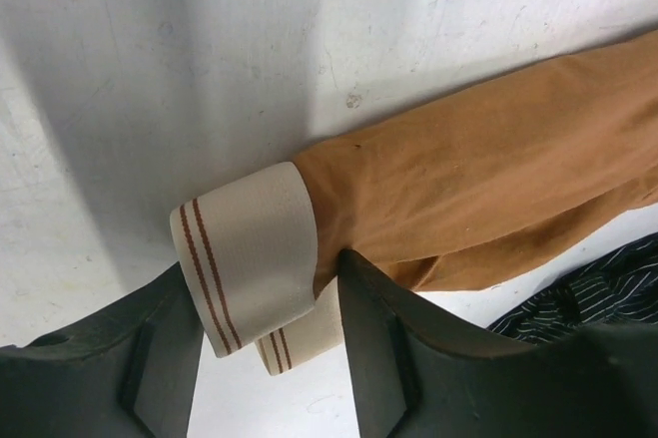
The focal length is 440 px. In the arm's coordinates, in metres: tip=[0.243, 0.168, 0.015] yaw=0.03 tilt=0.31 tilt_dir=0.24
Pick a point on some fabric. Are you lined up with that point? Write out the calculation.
Fabric: at (640, 285)
Going straight down, the gripper lands at: (271, 251)
Offset right in the image ≈ 0.234 m
Offset up in the image ≈ -0.108 m
Image right, in the arm's axes = (cos(yaw), sin(yaw)) = (cos(0.03), sin(0.03)) = (1.000, 0.030)
Image up, in the arm's axes = (-sin(yaw), cos(yaw)) = (-0.030, 1.000)
Move = offset right × image right + offset up × image up = 0.234 × (1.000, 0.030) + (-0.108) × (-0.030, 1.000) = (0.237, -0.101) m
Target = tip + move = (0.243, 0.168) + (0.237, -0.101) = (0.480, 0.067) m
Length of the move = √(0.237² + (-0.101)²) = 0.258 m
Lined up (within 0.02 m)? 0.258 ≥ 0.02, so no
